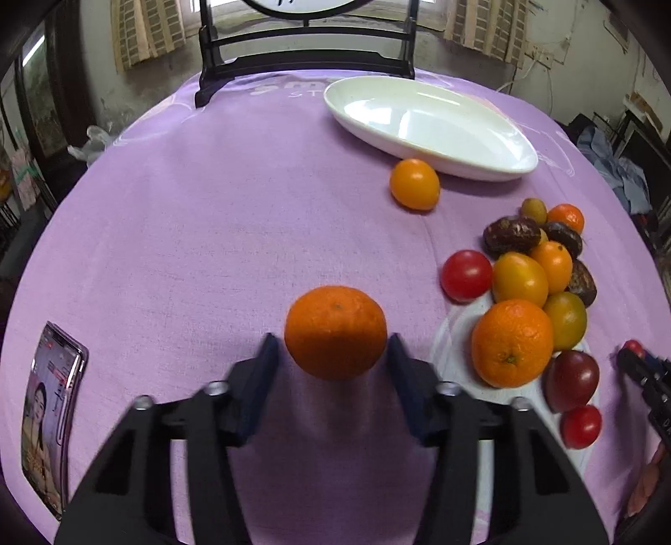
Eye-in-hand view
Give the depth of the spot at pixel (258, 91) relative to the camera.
0.311m.

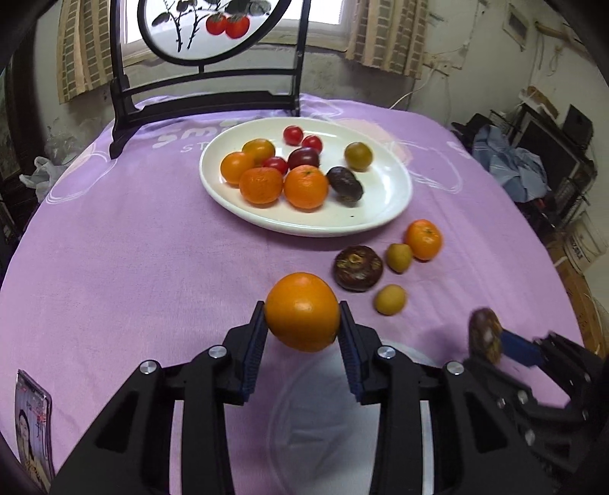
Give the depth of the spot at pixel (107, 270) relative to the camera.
0.172m.

